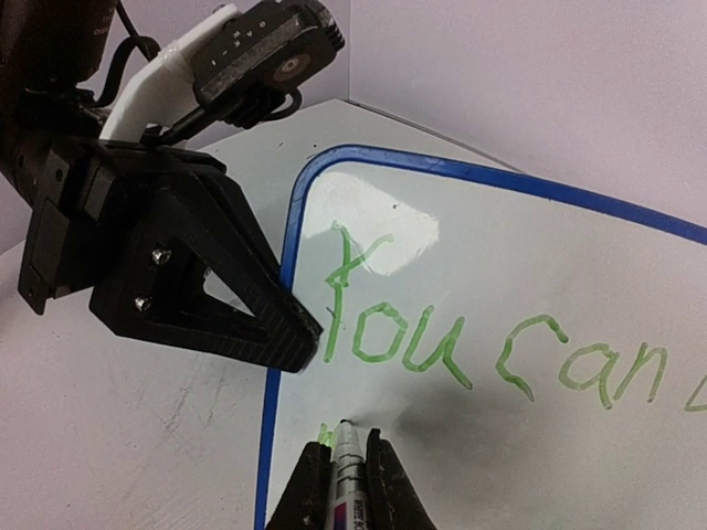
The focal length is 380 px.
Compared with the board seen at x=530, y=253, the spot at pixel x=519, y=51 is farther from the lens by 0.33 m.
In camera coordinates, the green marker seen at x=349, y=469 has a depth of 0.08 m.
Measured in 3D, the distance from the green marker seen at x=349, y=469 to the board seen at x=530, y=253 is 0.08 m.
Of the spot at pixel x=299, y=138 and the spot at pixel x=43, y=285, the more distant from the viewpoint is the spot at pixel x=299, y=138.
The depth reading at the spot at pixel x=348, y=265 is 0.13 m.
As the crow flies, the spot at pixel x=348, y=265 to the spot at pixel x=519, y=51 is 0.49 m.
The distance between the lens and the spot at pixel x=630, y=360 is 0.10 m.
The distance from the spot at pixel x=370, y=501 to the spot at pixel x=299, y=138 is 0.56 m.
